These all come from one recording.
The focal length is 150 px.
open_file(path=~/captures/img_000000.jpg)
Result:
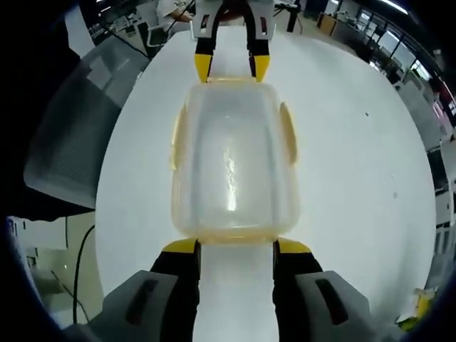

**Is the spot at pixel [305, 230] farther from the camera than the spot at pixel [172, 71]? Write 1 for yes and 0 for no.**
0

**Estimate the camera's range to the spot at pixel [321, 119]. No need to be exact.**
0.24 m

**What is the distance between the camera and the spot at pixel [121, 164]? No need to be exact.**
0.21 m

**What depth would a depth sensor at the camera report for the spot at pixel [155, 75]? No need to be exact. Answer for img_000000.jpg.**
0.28 m

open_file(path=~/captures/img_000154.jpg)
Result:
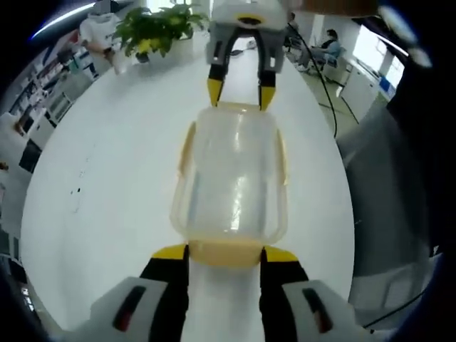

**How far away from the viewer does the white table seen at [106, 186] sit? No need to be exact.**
0.23 m

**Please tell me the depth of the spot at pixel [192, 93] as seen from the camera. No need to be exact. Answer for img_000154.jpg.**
0.35 m

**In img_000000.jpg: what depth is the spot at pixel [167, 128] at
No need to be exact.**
0.23 m

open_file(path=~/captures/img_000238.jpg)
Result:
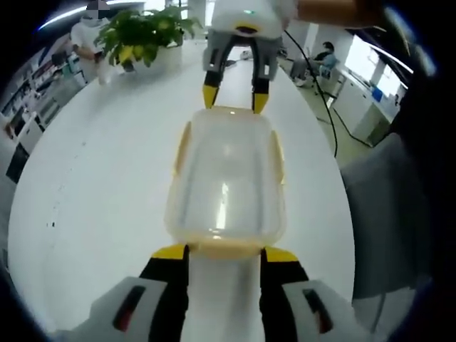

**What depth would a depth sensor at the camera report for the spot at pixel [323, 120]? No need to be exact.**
1.98 m

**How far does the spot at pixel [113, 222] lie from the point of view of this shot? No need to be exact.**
0.17 m

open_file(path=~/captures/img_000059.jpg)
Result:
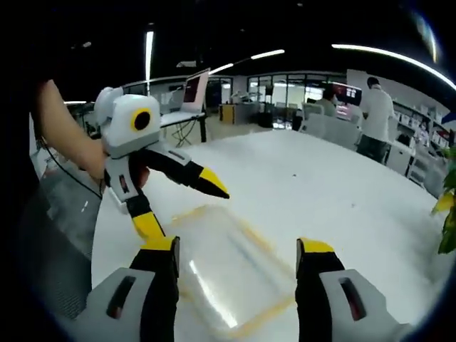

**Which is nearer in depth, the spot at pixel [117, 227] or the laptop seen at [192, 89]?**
The spot at pixel [117, 227]

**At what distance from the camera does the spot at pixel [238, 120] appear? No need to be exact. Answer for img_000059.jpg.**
4.91 m

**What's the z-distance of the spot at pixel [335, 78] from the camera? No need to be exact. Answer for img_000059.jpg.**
3.65 m

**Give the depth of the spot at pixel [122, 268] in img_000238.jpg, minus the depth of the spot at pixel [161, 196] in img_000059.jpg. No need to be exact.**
-0.23 m

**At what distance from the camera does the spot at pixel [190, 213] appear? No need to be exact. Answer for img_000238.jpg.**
0.17 m

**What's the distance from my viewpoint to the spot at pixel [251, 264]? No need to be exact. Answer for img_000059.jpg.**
0.21 m

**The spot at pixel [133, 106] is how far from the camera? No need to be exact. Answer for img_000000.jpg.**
0.25 m

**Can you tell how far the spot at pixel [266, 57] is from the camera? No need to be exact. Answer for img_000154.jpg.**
0.14 m

